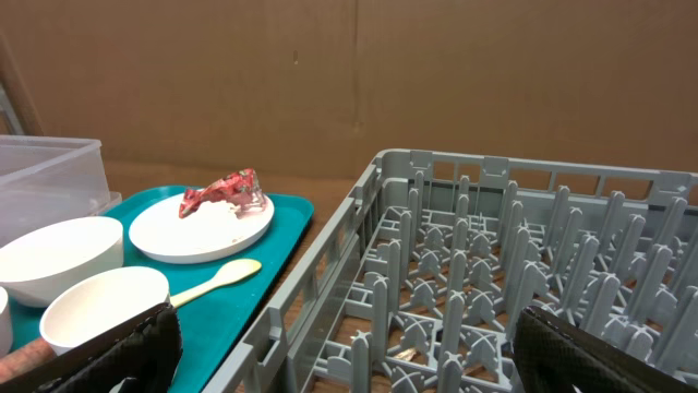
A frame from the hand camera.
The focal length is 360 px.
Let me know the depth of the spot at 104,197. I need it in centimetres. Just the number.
55.1

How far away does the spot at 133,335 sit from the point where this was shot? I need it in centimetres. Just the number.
7.5

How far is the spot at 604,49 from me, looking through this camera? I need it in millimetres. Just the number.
471

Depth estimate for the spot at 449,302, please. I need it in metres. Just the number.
0.236

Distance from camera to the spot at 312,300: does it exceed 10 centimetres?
Yes.

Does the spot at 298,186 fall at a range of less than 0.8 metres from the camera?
Yes.

